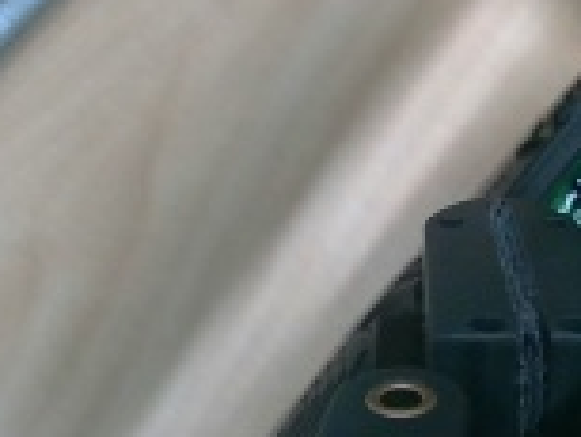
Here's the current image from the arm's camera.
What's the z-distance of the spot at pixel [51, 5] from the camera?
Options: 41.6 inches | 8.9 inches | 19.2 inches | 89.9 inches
8.9 inches
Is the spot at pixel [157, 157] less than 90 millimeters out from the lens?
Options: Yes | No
No
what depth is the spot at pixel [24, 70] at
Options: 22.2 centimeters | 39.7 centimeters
22.2 centimeters
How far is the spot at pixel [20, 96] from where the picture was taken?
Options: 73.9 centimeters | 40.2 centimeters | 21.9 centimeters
21.9 centimeters
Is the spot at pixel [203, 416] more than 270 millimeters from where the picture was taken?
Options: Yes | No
No
